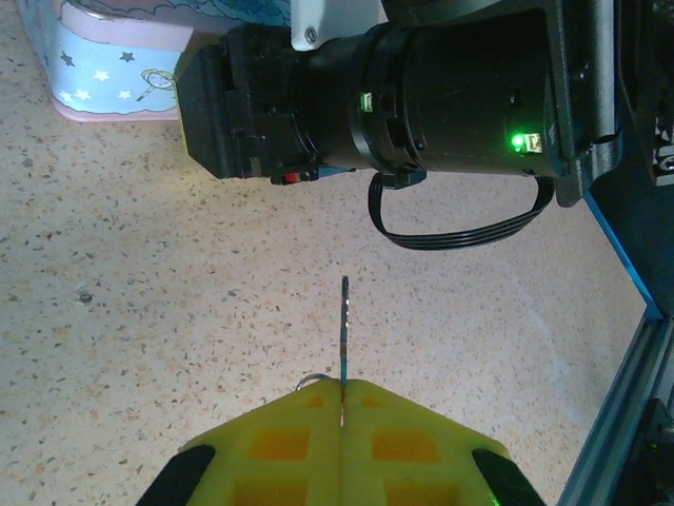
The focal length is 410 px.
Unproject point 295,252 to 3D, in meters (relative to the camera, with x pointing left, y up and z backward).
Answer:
(0.027, 0.000, -0.269)

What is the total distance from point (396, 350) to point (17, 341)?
0.214m

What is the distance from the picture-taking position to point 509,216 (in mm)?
457

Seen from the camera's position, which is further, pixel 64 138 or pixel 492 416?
pixel 492 416

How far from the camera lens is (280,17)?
23.0cm

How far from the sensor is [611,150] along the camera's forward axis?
0.117m

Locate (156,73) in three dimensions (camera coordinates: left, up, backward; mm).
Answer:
(91, 91, -206)

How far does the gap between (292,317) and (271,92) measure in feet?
0.436

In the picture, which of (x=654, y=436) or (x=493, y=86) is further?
(x=654, y=436)

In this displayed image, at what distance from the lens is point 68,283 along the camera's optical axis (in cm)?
18.9

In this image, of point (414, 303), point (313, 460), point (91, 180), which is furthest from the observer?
point (414, 303)

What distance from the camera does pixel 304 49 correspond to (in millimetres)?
168

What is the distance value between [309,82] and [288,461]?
0.149 meters

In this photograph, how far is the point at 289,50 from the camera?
0.171 m

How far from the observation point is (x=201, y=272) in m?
0.228

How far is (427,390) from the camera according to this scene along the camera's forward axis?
29.0 centimetres

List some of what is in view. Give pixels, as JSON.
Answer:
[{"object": "key", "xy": [345, 327]}]

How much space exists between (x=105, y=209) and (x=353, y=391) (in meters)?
0.185
